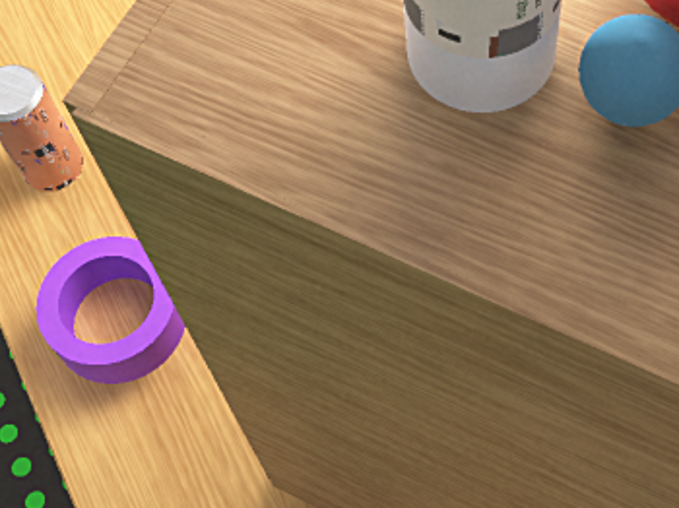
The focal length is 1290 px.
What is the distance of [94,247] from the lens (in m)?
1.100

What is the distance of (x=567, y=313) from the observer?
0.463 meters

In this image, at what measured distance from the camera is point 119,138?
51.2 centimetres

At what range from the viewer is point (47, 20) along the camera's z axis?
1.254 metres

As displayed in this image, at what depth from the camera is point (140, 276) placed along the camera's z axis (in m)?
1.125

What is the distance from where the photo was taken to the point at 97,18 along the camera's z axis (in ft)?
4.101

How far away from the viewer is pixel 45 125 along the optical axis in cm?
108.9

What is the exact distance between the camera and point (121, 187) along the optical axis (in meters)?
0.565
